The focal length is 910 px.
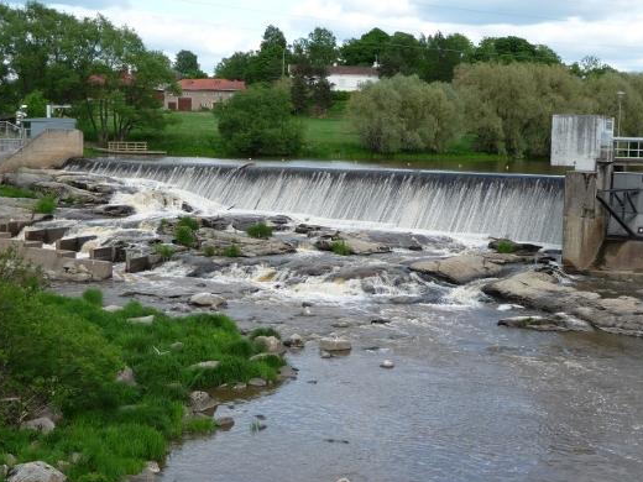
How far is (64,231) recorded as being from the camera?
3314 centimetres

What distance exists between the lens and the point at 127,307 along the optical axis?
21.2 metres

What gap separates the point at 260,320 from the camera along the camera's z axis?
879 inches

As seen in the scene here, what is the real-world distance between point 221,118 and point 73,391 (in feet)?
175

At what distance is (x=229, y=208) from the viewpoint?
40466 mm

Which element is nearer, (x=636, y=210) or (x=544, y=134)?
(x=636, y=210)

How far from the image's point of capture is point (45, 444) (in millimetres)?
13081

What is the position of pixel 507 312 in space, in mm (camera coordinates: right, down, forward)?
(4800, 1833, 23472)

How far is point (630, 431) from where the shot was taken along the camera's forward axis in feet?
49.2

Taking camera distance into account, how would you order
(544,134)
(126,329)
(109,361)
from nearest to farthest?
(109,361)
(126,329)
(544,134)

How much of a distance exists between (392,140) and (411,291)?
123ft

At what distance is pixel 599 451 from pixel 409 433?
2990 millimetres

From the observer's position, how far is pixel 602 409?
16102 mm

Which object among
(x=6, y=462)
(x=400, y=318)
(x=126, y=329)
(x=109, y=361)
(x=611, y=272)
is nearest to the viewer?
(x=6, y=462)

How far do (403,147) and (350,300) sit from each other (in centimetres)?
3948

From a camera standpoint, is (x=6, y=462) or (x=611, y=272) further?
(x=611, y=272)

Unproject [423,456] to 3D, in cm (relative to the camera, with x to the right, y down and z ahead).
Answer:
(156, 331, 1394)

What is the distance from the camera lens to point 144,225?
35.1m

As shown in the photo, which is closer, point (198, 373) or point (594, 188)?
point (198, 373)

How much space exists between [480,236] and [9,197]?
69.5 feet

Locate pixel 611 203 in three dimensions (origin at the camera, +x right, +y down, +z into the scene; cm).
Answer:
(898, -117, 2818)

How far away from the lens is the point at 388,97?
62508mm

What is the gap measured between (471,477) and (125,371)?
21.4 ft
